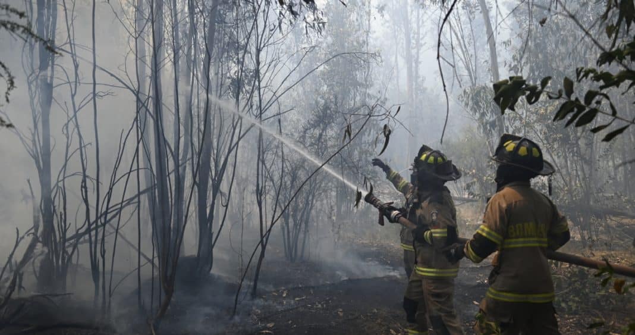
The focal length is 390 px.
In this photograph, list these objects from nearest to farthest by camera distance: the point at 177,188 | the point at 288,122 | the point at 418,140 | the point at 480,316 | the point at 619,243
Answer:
the point at 480,316 → the point at 177,188 → the point at 619,243 → the point at 288,122 → the point at 418,140

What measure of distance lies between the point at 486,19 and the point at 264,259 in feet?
29.2

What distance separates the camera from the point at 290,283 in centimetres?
614

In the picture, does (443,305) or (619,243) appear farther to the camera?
(619,243)

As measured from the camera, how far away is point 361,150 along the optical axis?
11.8m

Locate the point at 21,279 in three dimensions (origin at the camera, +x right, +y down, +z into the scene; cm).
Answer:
(-293, 111, 386)

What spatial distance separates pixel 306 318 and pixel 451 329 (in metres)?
1.90

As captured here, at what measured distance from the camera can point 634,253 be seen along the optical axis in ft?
24.8

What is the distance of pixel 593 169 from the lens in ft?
43.9

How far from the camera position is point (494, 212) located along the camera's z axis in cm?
260

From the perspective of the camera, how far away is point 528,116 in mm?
11219

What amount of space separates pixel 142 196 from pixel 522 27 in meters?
15.2

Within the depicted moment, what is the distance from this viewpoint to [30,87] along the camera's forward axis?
14.2ft

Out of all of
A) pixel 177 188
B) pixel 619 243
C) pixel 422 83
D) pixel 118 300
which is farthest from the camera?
pixel 422 83

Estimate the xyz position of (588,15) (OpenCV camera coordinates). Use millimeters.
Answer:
(8921, -5014, 12875)

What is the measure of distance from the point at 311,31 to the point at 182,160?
50.9ft

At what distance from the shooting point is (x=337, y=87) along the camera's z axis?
14508 millimetres

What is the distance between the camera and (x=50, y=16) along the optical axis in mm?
4664

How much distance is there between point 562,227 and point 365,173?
8.02 meters

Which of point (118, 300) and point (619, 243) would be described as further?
point (619, 243)

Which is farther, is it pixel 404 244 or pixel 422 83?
pixel 422 83

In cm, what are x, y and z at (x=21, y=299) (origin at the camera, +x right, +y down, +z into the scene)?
(-290, 129, 382)

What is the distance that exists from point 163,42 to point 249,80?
5.42 ft
